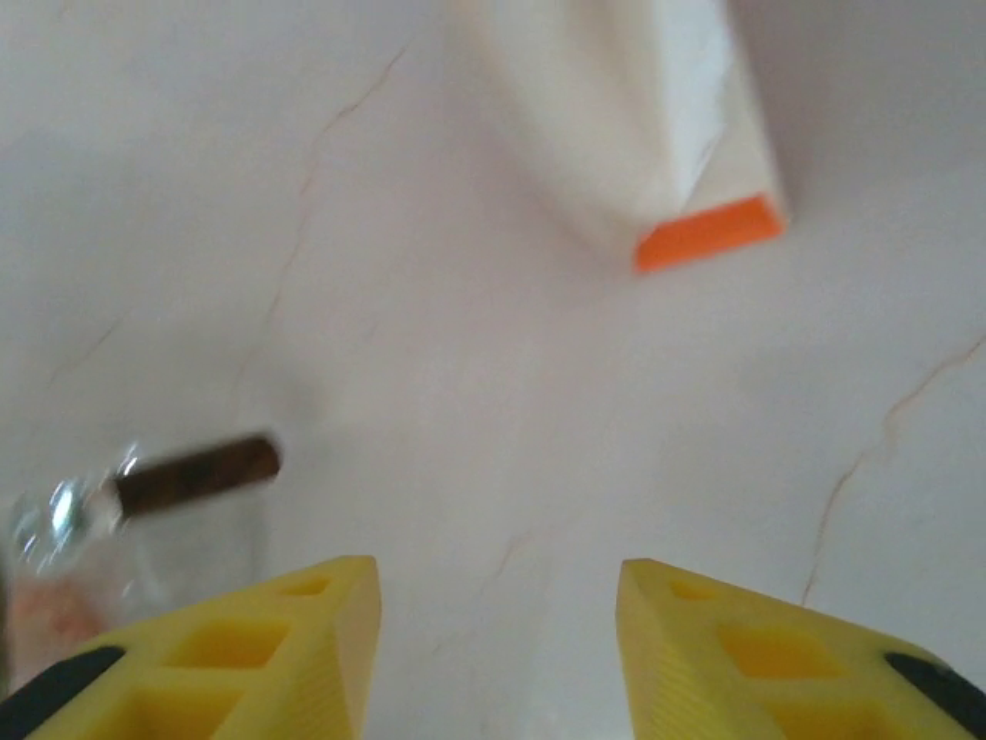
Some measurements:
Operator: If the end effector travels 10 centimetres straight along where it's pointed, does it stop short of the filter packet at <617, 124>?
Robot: Yes.
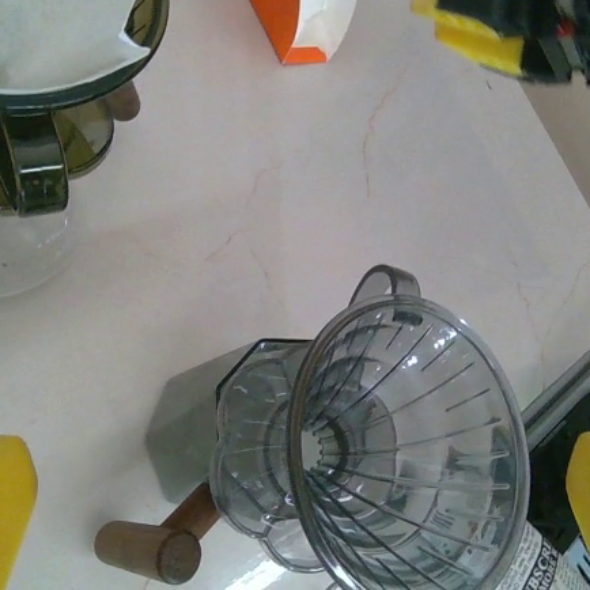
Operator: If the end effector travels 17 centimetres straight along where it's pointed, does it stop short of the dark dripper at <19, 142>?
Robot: No.
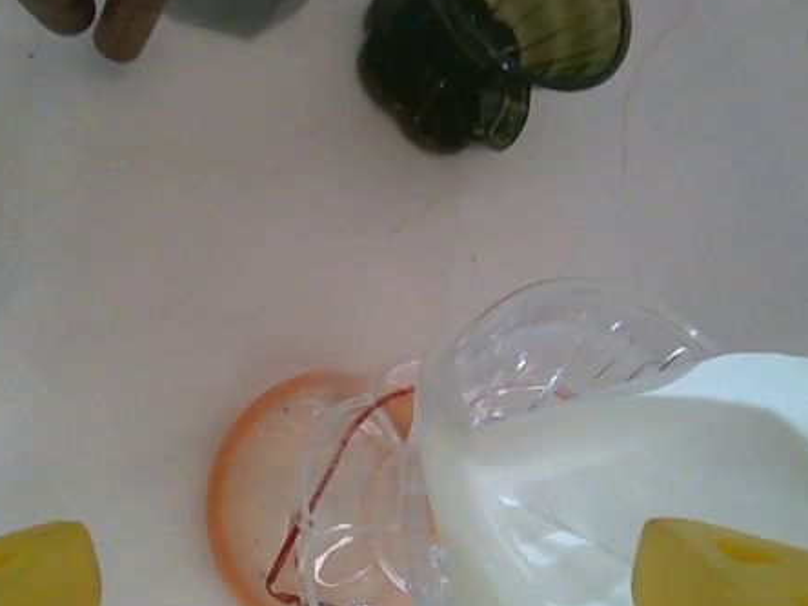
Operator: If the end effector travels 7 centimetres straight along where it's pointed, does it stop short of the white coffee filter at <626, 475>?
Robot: No.
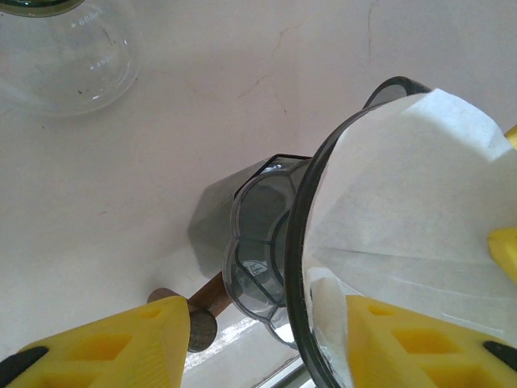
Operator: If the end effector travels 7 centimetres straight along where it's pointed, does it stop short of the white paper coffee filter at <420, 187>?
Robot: No.
